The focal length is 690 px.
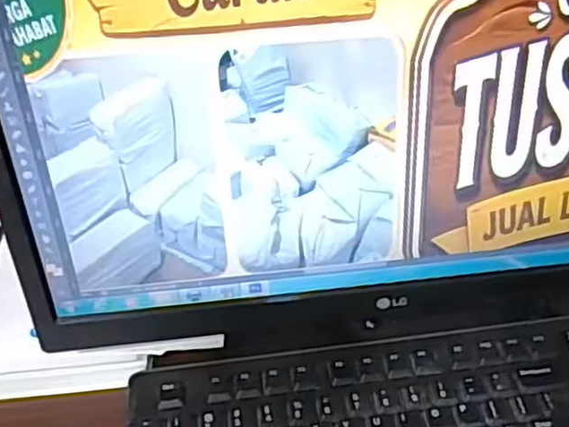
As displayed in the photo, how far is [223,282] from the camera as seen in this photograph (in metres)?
0.422

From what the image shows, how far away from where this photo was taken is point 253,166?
382 millimetres

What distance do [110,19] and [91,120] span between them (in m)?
0.054

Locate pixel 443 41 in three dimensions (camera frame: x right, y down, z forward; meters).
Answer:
(0.083, -0.089, 0.355)

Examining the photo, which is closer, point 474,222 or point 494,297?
point 474,222

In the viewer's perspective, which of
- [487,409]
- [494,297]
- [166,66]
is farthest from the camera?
[494,297]

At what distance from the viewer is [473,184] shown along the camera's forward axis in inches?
15.80

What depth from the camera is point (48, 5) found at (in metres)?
0.329

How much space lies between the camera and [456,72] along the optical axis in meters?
0.364

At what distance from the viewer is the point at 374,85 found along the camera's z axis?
363 millimetres

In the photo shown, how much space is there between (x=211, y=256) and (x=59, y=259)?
0.086m

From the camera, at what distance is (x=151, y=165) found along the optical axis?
0.376m

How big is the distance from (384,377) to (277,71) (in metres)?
0.220

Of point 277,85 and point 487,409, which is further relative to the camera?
point 487,409

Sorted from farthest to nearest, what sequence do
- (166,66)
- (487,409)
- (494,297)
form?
(494,297), (487,409), (166,66)

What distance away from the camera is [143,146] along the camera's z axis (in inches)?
14.59

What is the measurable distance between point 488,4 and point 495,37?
1.8cm

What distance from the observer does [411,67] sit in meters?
0.360

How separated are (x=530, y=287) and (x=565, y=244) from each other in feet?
0.347

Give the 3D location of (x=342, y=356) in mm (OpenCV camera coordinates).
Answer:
(40, 98, 472)

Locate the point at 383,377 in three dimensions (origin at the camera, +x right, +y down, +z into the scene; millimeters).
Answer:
(66, 109, 456)

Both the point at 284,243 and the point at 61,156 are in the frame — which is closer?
the point at 61,156

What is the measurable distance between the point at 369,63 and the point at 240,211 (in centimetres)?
11.0
